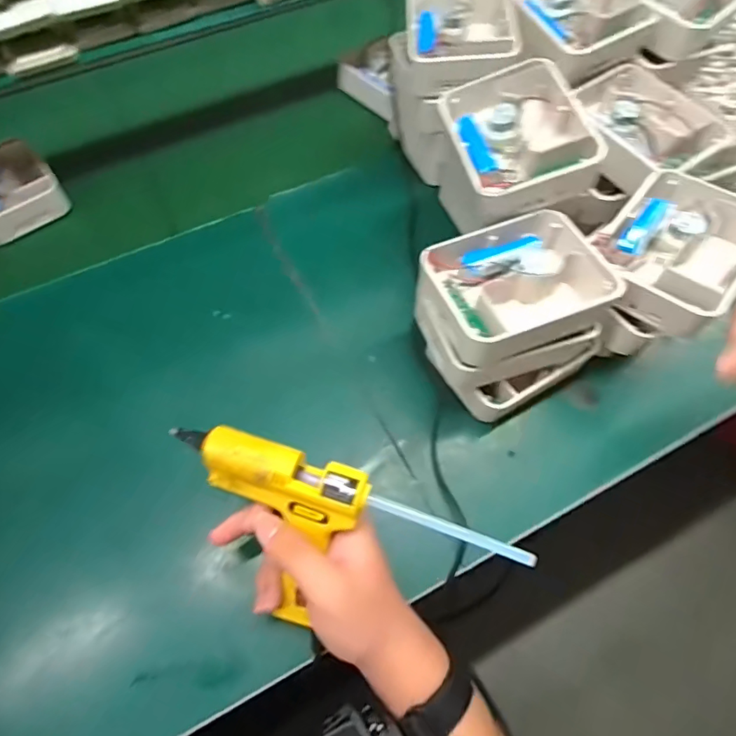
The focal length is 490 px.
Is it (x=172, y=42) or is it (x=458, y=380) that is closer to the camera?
(x=458, y=380)

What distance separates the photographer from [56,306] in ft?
1.692

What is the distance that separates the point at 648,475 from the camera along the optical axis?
3.909 feet

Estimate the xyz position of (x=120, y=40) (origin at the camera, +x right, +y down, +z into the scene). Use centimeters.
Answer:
(-39.9, -53.1, 71.9)

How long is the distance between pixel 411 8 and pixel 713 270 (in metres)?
0.375

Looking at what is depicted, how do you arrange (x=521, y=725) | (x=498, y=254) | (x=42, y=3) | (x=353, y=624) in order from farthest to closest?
(x=521, y=725)
(x=42, y=3)
(x=498, y=254)
(x=353, y=624)

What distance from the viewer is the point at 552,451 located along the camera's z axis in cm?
46.3

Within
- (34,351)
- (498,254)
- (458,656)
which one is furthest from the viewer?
(458,656)

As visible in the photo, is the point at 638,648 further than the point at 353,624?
Yes

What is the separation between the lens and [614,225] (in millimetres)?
425

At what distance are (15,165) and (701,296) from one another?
2.400 ft

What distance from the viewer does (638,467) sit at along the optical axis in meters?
0.458

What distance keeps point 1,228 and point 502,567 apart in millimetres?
723

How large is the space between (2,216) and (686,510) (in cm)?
136.4

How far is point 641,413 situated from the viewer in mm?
476

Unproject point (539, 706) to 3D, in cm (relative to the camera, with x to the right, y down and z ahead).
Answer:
(32.9, 65.8, 106.5)

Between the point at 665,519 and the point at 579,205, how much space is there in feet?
3.077

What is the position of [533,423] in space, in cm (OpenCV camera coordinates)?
(14.9, 4.8, 47.3)

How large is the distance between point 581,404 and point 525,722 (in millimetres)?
870

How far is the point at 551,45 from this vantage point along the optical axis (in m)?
0.472

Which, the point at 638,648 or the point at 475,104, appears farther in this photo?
the point at 638,648

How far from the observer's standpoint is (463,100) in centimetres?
44.5

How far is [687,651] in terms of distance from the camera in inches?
42.87
